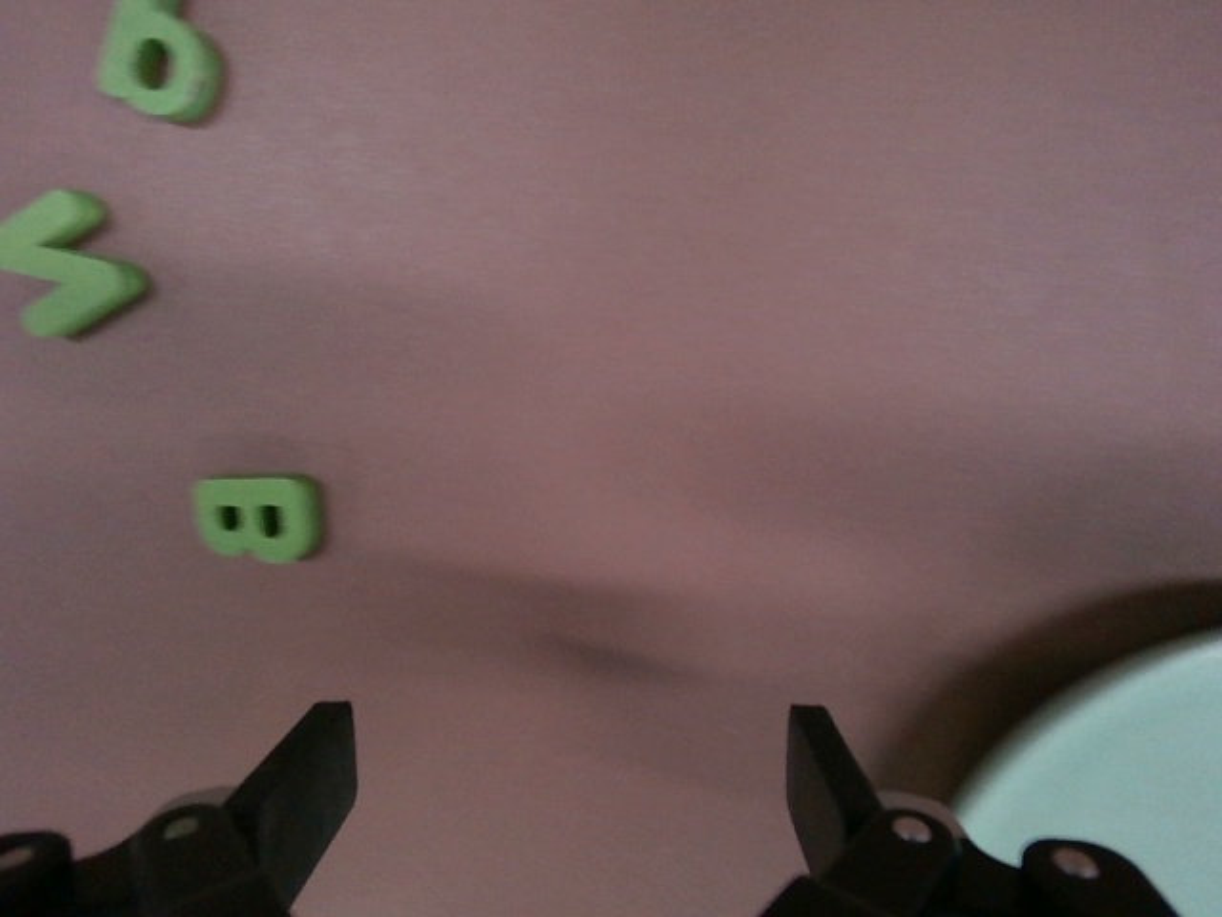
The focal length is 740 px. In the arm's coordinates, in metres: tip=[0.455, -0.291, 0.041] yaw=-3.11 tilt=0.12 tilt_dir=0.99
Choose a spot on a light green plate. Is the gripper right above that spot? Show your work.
Light green plate: at (1114, 765)
Where the gripper would land: (593, 649)
Error right in the picture ~ 0.146 m
Error up in the picture ~ -0.032 m
Picture right, in the arm's axes = (cos(yaw), sin(yaw)) = (cos(-3.11), sin(-3.11)) = (-1.000, -0.032)
Picture up, in the arm's axes = (-sin(yaw), cos(yaw)) = (0.032, -1.000)
Move = error right * picture right + error up * picture up = 0.146 * (-1.000, -0.032) + (-0.032) * (0.032, -1.000) = (-0.147, 0.027) m
Goal = tip + move = (0.455, -0.291) + (-0.147, 0.027) = (0.308, -0.264) m
Distance to move = sqrt((-0.147)**2 + 0.027**2) = 0.149 m
Lined up (within 0.02 m)? 0.149 >= 0.02, so no
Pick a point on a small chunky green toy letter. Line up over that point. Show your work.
Small chunky green toy letter: at (159, 65)
Where the gripper would land: (593, 649)
Error right in the picture ~ -0.107 m
Error up in the picture ~ 0.159 m
Picture right, in the arm's axes = (cos(yaw), sin(yaw)) = (cos(-3.11), sin(-3.11)) = (-1.000, -0.032)
Picture up, in the arm's axes = (-sin(yaw), cos(yaw)) = (0.032, -1.000)
Move = error right * picture right + error up * picture up = -0.107 * (-1.000, -0.032) + 0.159 * (0.032, -1.000) = (0.112, -0.156) m
Goal = tip + move = (0.455, -0.291) + (0.112, -0.156) = (0.567, -0.447) m
Distance to move = sqrt(0.112**2 + (-0.156)**2) = 0.192 m
Already lined up (within 0.02 m)? 0.192 >= 0.02, so no
